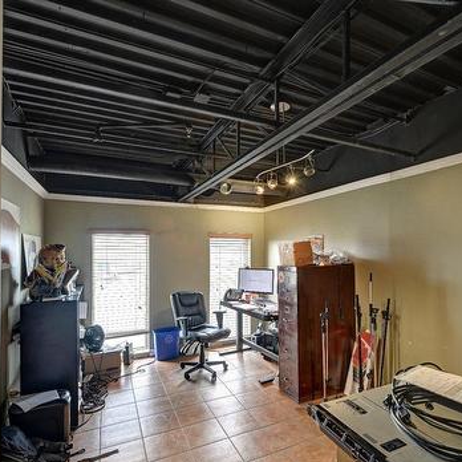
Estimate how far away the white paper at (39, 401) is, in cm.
253.3
